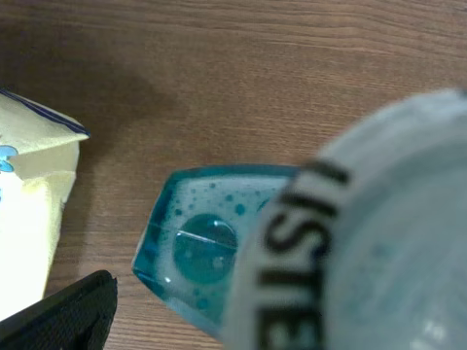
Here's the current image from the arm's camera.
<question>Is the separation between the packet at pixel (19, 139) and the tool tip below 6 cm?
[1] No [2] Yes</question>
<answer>[1] No</answer>
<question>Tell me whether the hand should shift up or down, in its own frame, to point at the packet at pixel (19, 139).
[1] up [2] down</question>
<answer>[1] up</answer>
